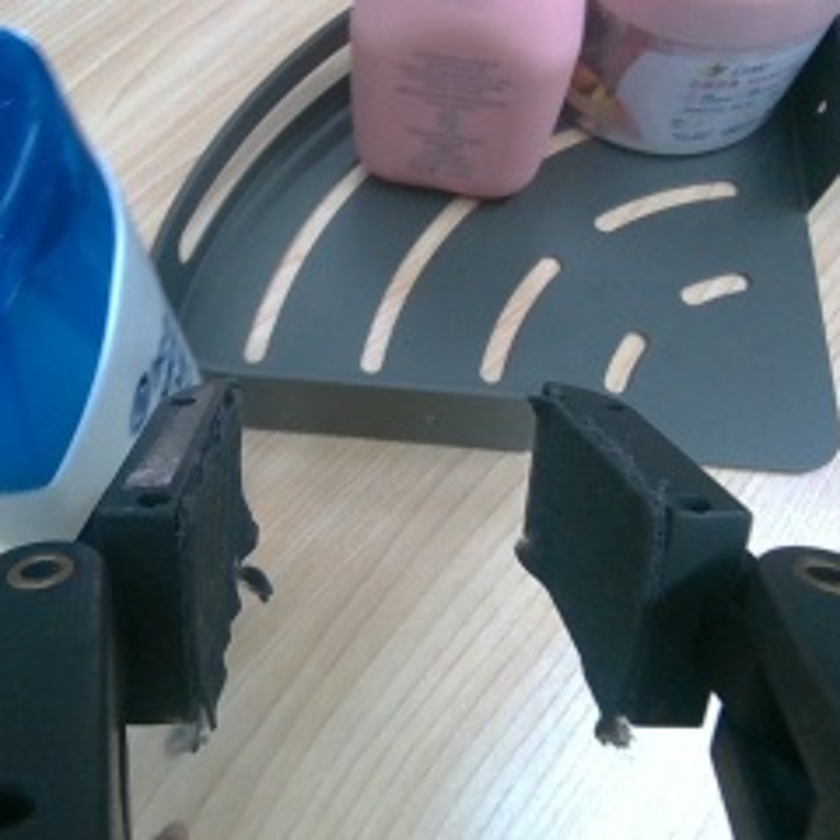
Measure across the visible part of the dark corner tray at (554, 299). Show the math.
Physical size ≈ 22.2 cm
Edges: (178, 190), (809, 246)
Size in pixels = √((809 − 178)² + (246 − 190)²) = 633 px
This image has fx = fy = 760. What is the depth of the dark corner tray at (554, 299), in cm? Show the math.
Depth = focal length × physical size / size in pixels = 760 × 22.2 / 633 = 26.7 cm
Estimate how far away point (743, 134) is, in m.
0.282
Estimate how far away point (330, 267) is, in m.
0.277
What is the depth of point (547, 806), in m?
0.207
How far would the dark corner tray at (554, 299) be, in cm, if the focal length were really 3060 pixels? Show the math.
Depth = focal length × physical size / size in pixels = 3060 × 22.2 / 633 = 107.3 cm
